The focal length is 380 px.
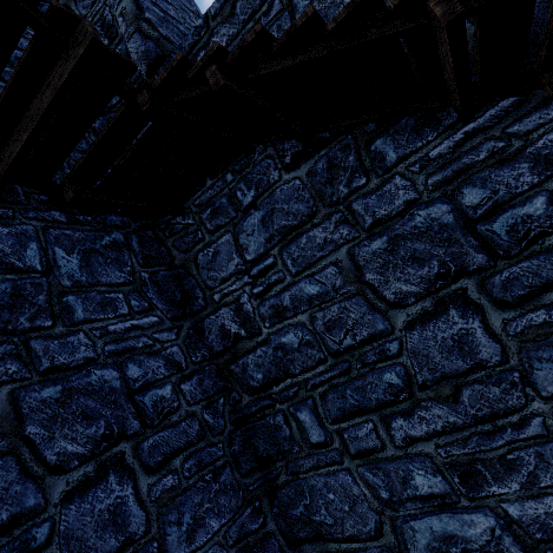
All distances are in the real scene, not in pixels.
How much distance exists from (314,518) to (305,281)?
9.32 feet

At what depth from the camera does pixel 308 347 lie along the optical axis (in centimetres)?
447

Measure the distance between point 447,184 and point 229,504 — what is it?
407 cm

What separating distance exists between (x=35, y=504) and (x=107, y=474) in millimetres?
637

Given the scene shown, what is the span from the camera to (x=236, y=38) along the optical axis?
187 inches

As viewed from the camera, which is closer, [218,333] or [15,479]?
[15,479]

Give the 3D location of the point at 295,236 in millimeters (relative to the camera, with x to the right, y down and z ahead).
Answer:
(202, -463, 4487)

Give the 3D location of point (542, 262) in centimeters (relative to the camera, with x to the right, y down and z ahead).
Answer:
(223, -11, 345)

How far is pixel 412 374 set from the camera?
396 cm

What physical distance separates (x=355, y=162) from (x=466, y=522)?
373cm

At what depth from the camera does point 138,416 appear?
3.80 m

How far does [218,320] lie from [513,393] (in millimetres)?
3277

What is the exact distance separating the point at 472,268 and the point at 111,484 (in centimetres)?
385

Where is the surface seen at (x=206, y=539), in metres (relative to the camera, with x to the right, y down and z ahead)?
(-0.72, 2.69, 3.75)

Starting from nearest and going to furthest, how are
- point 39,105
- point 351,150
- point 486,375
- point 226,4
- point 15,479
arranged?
point 15,479, point 39,105, point 486,375, point 351,150, point 226,4

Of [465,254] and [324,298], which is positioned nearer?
[465,254]

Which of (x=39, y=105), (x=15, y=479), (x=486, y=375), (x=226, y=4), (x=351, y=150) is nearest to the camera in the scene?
(x=15, y=479)

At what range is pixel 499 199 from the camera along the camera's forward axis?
3568 millimetres

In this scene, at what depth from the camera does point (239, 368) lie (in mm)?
4922

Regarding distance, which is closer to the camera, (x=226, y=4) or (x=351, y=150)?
(x=351, y=150)

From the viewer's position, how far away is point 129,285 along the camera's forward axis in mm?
4586

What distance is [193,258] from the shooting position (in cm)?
521

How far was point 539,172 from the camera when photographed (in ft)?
11.3
